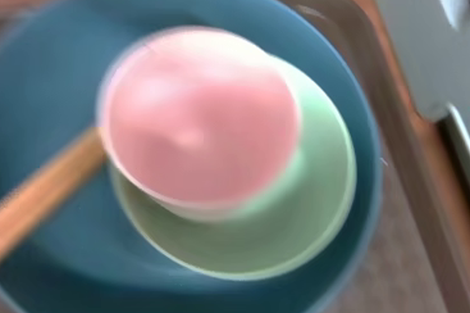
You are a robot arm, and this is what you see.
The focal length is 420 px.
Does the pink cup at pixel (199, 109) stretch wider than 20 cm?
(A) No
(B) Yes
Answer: (A) No
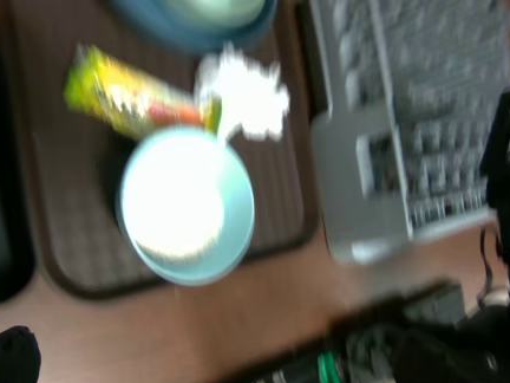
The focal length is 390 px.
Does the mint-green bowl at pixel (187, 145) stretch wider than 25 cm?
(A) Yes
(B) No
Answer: (B) No
